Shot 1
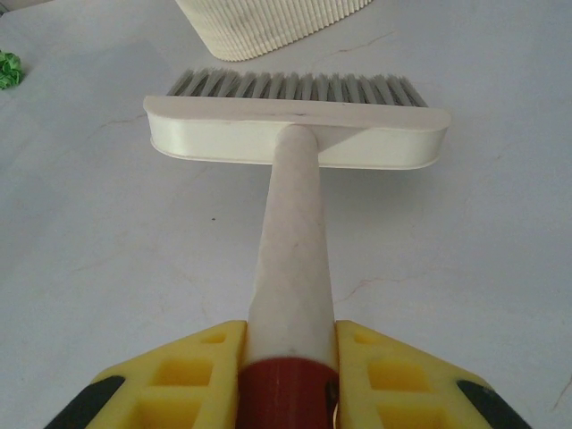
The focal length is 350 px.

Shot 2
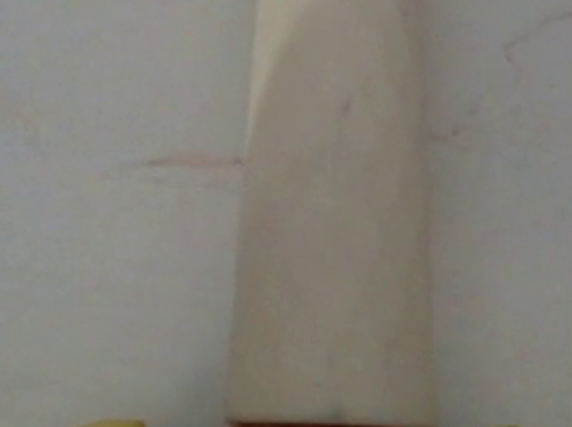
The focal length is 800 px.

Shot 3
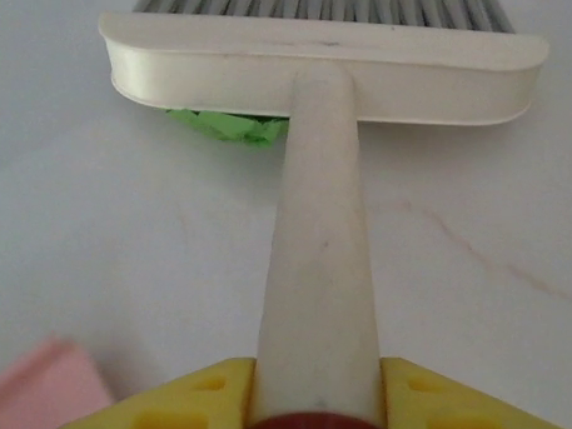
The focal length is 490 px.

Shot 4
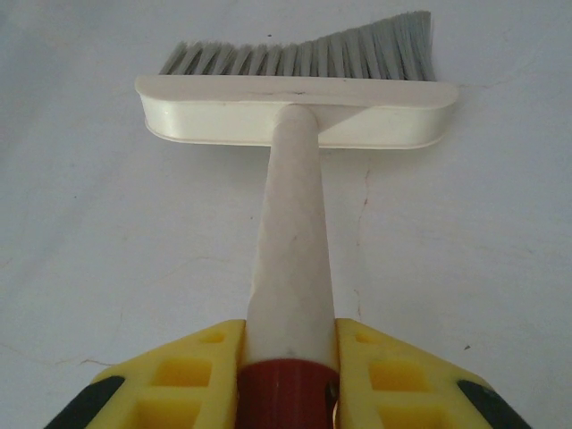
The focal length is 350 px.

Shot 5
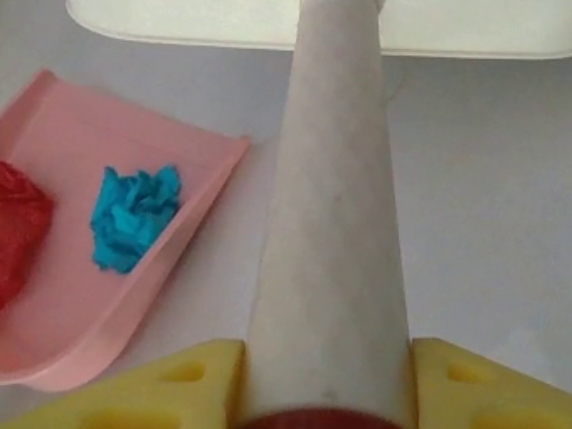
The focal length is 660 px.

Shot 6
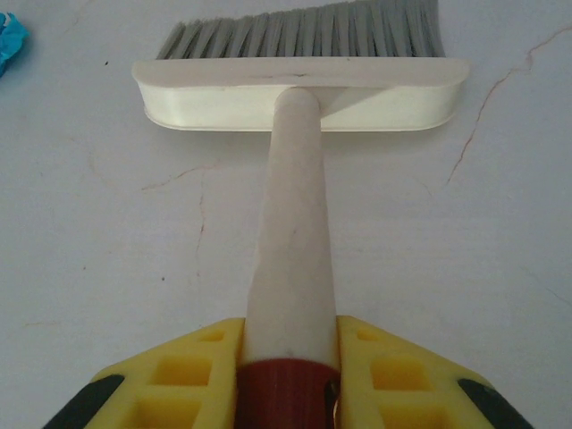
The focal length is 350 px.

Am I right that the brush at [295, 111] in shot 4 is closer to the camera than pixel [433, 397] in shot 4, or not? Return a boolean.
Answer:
False
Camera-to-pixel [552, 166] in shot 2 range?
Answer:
109mm.
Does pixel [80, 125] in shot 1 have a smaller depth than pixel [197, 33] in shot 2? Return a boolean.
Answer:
False
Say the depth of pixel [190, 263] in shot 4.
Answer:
213mm.
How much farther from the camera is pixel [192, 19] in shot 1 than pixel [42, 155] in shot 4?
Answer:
42mm.
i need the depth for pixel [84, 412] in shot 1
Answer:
58mm.
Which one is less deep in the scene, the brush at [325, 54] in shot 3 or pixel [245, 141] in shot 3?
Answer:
The brush at [325, 54] in shot 3.
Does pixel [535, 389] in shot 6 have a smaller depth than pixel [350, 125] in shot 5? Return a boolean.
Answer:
False
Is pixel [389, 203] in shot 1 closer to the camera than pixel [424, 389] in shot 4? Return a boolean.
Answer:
False
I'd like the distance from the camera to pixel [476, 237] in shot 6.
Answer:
156mm.
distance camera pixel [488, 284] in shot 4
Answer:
162mm.
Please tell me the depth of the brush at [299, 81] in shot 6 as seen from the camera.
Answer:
152mm.
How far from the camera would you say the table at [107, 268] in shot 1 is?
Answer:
278mm.
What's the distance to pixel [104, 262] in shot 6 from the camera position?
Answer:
182mm.
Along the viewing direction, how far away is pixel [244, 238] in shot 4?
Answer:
207mm.
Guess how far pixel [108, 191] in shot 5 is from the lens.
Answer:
281mm.
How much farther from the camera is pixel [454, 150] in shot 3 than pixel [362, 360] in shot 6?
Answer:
125mm.
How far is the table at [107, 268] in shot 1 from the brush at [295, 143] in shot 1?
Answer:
207mm.
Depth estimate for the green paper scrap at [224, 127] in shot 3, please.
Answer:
180mm.
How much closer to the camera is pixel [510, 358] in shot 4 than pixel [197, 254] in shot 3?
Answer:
38mm.
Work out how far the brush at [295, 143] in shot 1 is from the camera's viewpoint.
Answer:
151mm.
